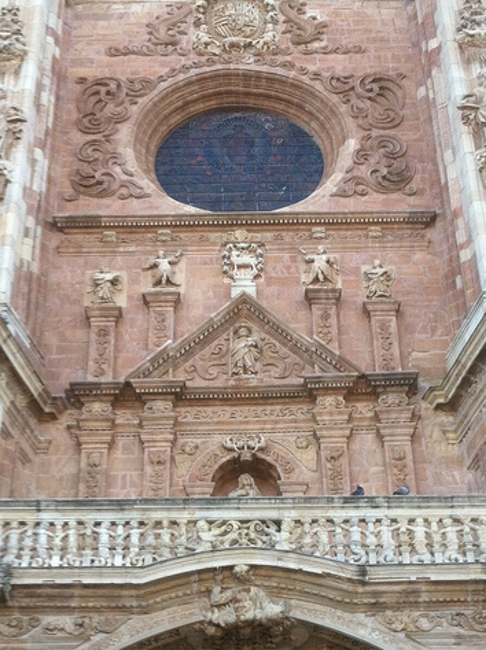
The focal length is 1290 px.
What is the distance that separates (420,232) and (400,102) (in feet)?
7.87

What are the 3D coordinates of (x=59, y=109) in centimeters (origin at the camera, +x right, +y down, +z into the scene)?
(-254, -299, 1814)

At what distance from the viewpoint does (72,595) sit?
433 inches

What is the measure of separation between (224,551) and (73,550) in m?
1.37

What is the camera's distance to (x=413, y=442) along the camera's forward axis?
1481 cm

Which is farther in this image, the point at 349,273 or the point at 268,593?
the point at 349,273

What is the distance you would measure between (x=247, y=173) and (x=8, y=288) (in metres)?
4.69

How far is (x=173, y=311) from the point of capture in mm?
16121

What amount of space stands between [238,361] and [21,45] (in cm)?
528

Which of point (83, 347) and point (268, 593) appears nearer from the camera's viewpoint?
point (268, 593)

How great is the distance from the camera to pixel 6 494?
13.5 meters

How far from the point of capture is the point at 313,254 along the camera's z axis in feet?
54.5

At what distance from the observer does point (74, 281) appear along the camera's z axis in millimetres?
16517

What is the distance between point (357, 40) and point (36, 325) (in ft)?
22.1

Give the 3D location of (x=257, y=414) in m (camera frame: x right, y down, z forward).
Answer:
(0.17, 1.07, 15.28)

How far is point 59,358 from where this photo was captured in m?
15.8

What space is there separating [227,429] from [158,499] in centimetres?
356

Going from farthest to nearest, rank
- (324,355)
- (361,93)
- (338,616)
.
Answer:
(361,93), (324,355), (338,616)

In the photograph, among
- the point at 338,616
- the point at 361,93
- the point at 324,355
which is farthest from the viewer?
the point at 361,93

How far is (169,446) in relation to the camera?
585 inches

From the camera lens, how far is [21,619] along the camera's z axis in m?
10.9

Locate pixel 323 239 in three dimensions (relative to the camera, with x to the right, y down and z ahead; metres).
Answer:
(1.04, -1.10, 16.80)
